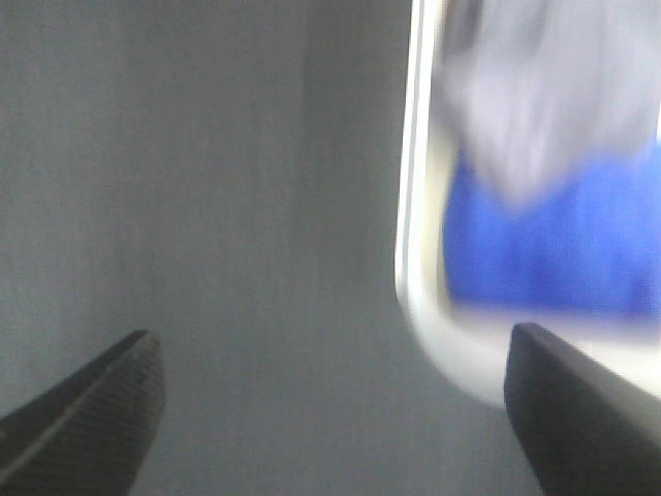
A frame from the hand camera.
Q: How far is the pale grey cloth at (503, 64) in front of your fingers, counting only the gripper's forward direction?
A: approximately 11.7 inches
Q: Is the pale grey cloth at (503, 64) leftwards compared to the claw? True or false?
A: false
